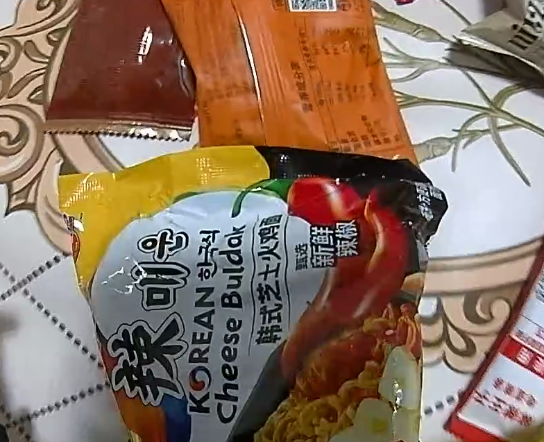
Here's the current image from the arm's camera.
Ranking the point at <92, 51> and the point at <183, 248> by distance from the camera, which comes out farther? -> point at <92, 51>
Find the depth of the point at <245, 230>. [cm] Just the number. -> 9.2
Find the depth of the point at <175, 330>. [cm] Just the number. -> 8.9
